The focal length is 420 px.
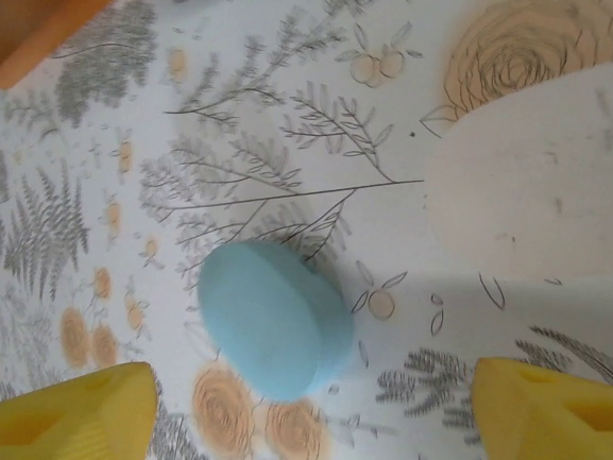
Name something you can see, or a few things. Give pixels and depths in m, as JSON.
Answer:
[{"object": "case", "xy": [275, 318], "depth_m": 0.128}]

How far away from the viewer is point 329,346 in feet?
0.408

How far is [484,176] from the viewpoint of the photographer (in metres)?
0.090

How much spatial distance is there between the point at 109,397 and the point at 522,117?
97 millimetres

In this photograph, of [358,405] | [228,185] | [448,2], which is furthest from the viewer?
[228,185]

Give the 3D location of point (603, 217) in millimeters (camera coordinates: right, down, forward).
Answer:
(56, -2, 77)

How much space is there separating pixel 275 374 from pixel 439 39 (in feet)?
0.369

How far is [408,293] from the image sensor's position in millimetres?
129

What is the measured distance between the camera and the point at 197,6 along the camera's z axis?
7.39 inches

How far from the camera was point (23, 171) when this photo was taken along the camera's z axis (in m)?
0.322

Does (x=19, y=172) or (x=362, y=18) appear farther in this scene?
(x=19, y=172)

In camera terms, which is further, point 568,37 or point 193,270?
point 193,270

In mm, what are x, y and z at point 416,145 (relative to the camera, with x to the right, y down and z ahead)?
(34, -26, 125)

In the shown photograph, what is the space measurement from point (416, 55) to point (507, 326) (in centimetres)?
8.3

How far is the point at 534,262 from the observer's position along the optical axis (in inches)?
3.31

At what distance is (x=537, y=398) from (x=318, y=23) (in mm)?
132

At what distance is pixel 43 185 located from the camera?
299 millimetres

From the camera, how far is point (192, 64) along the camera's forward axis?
0.625 feet
